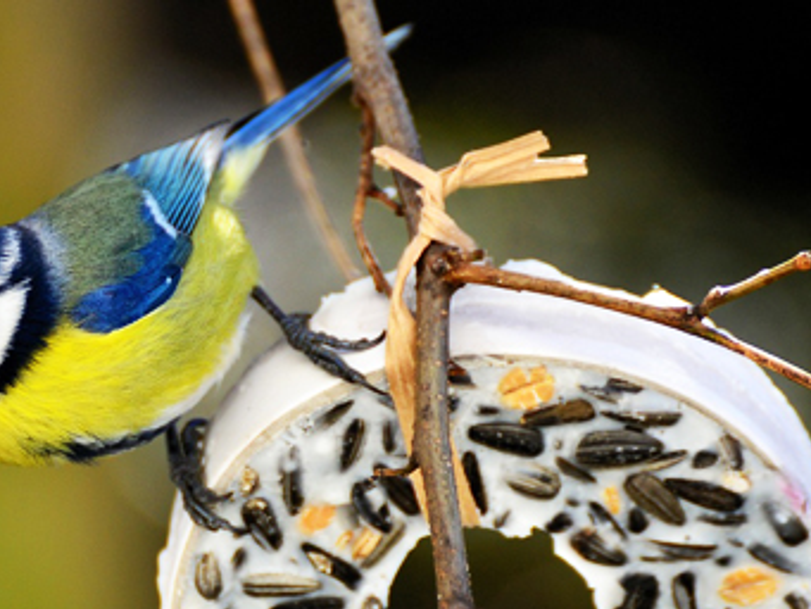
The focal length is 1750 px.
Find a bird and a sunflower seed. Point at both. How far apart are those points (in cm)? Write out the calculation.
Bird: pixel (91, 305), depth ≈ 33.0 cm
Sunflower seed: pixel (617, 448), depth ≈ 28.9 cm
Gap across the image ≈ 9.6 cm
Depth gap = 33.0 - 28.9 = 4.1 cm
Straight-line distance = √(gap across the image² + depth gap²) = √(9.6² + 4.1²) = 10.4 cm
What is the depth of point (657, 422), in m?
0.28
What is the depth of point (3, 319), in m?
0.32
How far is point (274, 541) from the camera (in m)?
0.30
